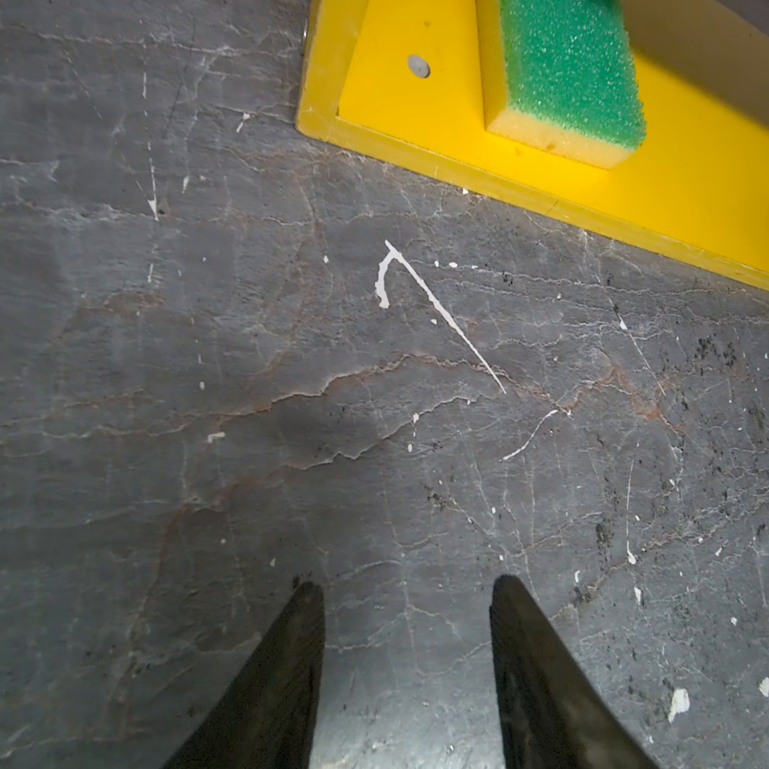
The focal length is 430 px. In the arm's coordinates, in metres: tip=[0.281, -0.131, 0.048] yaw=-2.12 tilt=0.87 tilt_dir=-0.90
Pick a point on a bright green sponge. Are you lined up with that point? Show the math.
Bright green sponge: at (570, 74)
Where the gripper would land, going straight down: (357, 591)
Offset right in the image ≈ 0.071 m
Offset up in the image ≈ 0.178 m
Image right, in the arm's axes = (cos(yaw), sin(yaw)) = (cos(-2.12), sin(-2.12)) = (-0.522, -0.853)
Image up, in the arm's axes = (-sin(yaw), cos(yaw)) = (0.853, -0.522)
Move = offset right × image right + offset up × image up = 0.071 × (-0.522, -0.853) + 0.178 × (0.853, -0.522) = (0.115, -0.153) m
New position = tip + move = (0.281, -0.131) + (0.115, -0.153) = (0.396, -0.284) m
Distance to move = √(0.115² + (-0.153)²) = 0.191 m
Lined up (within 0.02 m)? 0.191 ≥ 0.02, so no
